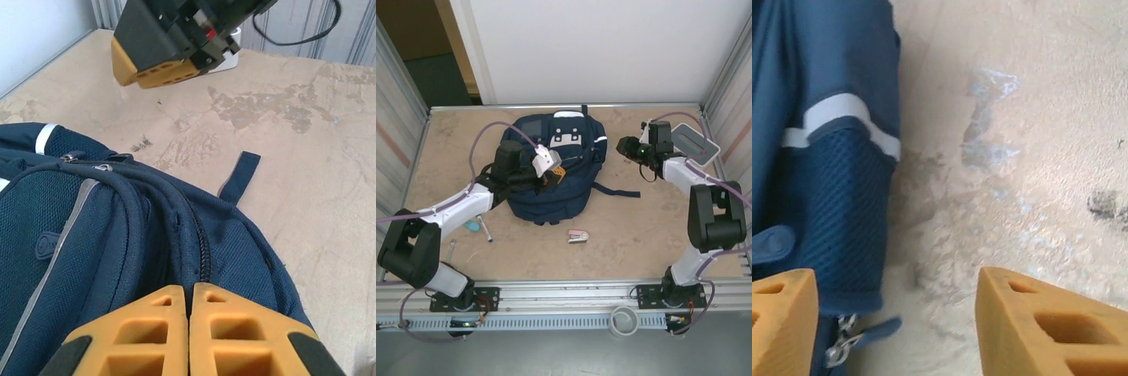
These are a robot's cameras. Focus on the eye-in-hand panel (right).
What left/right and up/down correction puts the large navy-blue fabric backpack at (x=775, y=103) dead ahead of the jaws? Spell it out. Left six centimetres, up one centimetre
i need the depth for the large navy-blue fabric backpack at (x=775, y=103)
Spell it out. Nineteen centimetres
